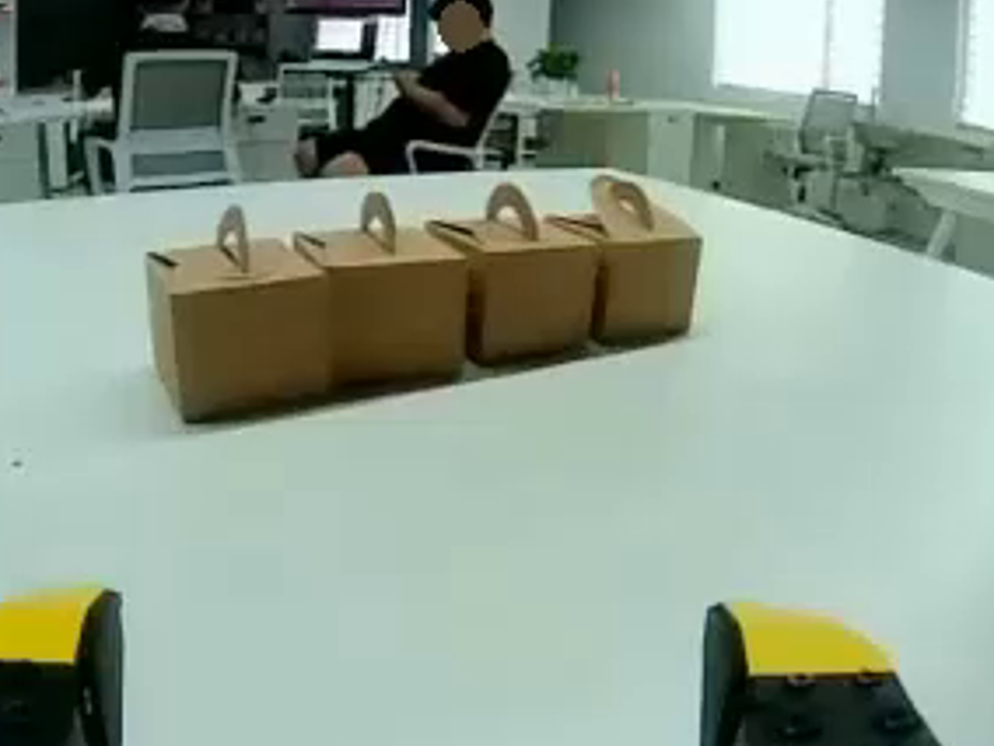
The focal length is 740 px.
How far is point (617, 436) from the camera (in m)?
0.416
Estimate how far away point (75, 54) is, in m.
4.779
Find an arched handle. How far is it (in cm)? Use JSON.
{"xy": [505, 194], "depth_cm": 54.3}
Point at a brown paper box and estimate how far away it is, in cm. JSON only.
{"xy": [530, 264], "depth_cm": 50.6}
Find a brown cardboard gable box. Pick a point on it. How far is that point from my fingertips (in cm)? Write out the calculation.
Where the fingertips would meet: at (379, 555), depth: about 12.4 cm
Brown cardboard gable box: at (397, 281), depth: about 46.6 cm
Ahead = object depth - fingertip depth = 46.6 - 12.4 = 34.2 cm
Right of the fingertips: about 0.5 cm
Down from the fingertips: about -4.3 cm
Straight-line distance = sqrt(ahead^2 + right^2 + down^2) = sqrt(34.2^2 + 0.5^2 + (-4.3)^2) = 34.5 cm
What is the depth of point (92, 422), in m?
0.416
